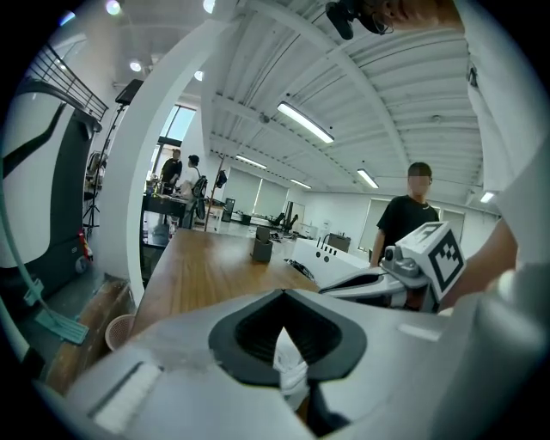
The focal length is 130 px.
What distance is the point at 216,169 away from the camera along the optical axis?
467.2 cm

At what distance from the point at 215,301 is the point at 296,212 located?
16.213 ft

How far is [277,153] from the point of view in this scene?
3823 mm

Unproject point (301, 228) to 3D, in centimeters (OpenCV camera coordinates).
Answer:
(92.3, 22.7, 516.0)

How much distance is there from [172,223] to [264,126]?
2.361 meters

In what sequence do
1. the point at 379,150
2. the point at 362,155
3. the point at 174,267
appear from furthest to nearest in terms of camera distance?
the point at 362,155
the point at 379,150
the point at 174,267

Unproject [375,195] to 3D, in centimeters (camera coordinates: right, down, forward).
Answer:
(338.6, -94.1, 384.6)

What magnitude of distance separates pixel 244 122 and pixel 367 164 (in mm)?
3193

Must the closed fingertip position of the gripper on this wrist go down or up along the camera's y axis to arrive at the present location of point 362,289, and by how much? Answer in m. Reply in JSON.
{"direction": "down", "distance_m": 0.028}

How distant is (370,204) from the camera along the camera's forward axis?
3958 millimetres

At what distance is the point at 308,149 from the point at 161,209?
3.004 metres

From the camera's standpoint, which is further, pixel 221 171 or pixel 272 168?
pixel 272 168

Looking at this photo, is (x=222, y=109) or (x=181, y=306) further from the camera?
(x=222, y=109)

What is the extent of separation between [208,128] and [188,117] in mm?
3263

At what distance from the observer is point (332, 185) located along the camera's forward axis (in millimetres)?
4912

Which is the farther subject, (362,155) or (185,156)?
(185,156)

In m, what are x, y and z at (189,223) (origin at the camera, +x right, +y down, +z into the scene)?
(-1.461, 0.008, 1.901)

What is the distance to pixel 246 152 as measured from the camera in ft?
12.799

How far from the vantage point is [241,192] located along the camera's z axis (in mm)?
4883

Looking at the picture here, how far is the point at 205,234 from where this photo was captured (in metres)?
0.789

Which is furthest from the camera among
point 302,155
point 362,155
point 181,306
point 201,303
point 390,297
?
point 302,155

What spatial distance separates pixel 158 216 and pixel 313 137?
163.94 inches

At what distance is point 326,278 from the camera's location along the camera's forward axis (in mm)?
1990

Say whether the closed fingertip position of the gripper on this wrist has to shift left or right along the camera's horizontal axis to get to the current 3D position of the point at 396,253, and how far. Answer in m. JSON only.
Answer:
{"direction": "right", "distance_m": 0.161}

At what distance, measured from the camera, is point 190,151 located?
4.219 m

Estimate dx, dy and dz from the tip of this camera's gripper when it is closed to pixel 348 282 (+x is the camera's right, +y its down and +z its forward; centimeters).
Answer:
(9.4, 3.4, 5.6)

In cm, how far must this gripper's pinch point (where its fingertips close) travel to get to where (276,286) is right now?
37.4
